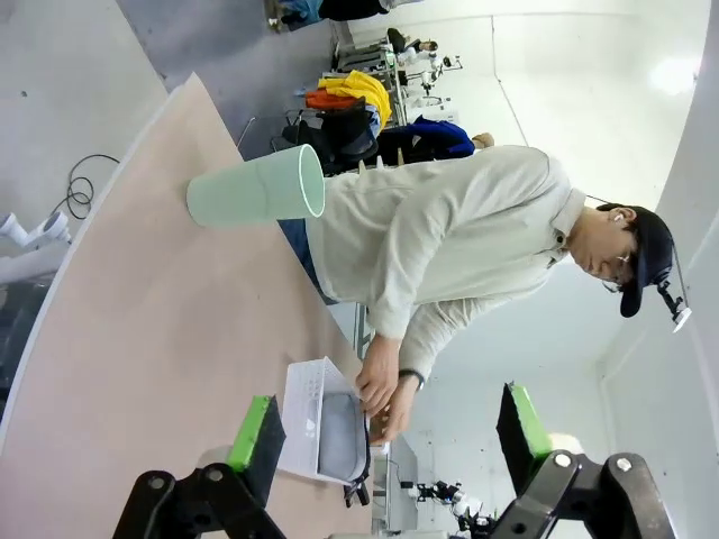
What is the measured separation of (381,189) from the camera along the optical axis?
870 millimetres

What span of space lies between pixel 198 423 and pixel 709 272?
2511 millimetres

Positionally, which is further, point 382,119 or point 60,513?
point 382,119

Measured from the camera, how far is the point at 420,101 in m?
4.206

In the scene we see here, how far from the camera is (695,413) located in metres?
1.804

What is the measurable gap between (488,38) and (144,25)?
4.458m

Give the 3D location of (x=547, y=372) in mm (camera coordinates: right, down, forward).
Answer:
(1799, 924, 3550)

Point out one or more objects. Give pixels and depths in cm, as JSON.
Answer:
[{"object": "cup", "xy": [256, 189], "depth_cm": 44.1}]

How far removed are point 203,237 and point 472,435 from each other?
11.712ft

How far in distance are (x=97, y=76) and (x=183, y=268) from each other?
4.003 ft

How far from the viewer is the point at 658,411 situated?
7.427 ft

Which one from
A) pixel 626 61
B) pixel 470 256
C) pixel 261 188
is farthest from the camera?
pixel 626 61

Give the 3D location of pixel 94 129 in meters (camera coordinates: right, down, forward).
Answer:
(-0.920, -0.507, 1.142)

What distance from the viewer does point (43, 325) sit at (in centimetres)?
25.8

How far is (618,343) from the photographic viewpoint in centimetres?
295.3

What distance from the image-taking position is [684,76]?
3.252 meters

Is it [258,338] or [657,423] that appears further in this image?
[657,423]

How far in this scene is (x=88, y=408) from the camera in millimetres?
291
